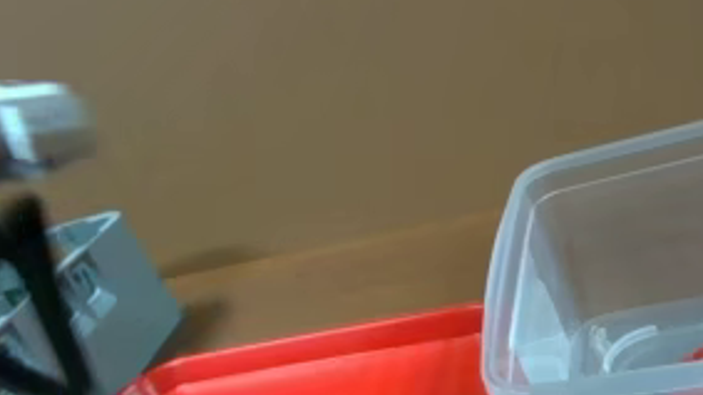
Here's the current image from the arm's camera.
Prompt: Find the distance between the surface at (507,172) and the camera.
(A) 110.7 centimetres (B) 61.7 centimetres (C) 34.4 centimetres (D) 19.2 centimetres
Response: (B)

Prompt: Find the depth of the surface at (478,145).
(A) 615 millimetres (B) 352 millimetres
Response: (A)

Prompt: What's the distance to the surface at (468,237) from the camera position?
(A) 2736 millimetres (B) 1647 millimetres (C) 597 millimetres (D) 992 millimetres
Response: (C)

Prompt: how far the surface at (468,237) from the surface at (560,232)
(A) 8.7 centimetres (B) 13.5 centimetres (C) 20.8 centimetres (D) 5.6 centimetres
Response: (C)

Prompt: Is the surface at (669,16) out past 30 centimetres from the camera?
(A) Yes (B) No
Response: (A)

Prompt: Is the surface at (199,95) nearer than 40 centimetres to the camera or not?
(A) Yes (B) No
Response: (B)

